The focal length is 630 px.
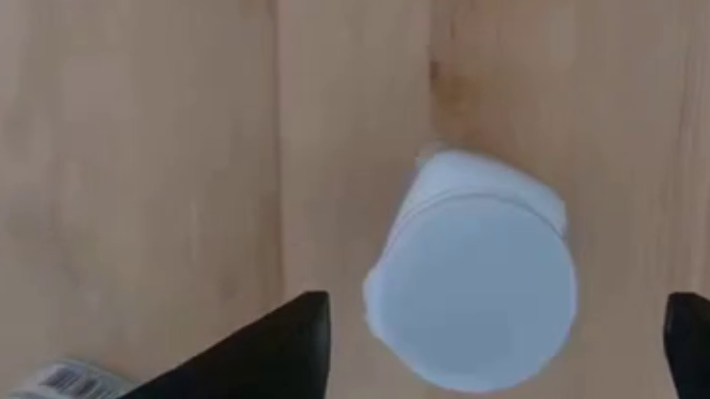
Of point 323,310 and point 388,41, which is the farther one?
point 388,41

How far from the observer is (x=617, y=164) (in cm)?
20.3

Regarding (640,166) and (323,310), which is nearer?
(323,310)

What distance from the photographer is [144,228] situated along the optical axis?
214mm

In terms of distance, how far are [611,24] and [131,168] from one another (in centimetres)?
16.2

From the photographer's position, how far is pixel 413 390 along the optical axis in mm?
218

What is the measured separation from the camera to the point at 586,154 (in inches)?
8.01

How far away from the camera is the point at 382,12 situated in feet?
0.660

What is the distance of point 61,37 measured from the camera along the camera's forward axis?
208 millimetres

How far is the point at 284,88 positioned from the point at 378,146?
35 mm

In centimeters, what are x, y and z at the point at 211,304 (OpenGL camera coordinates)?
(-4.7, -3.5, -21.7)

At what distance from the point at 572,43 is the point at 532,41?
14mm

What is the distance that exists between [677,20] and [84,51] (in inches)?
7.45

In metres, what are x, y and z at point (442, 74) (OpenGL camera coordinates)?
(0.029, 0.040, -0.203)

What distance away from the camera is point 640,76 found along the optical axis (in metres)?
0.199

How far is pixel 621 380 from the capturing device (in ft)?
0.700
